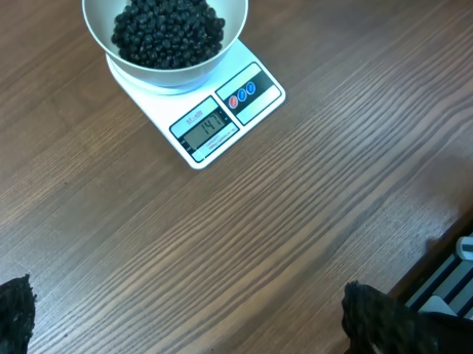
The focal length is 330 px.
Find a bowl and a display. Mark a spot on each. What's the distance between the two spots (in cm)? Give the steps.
Bowl: pixel (159, 77), depth: about 33.4 cm
Display: pixel (211, 123), depth: about 39.5 cm
Difference in the image plane: about 6.6 cm
Depth difference = 39.5 - 33.4 = 6.1 cm
Total distance = sqrt(difference in the image plane^2 + depth difference^2) = sqrt(6.6^2 + 6.1^2) = 9.0 cm
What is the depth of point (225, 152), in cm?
41.0
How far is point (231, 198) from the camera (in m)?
0.40
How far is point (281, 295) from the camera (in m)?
0.38
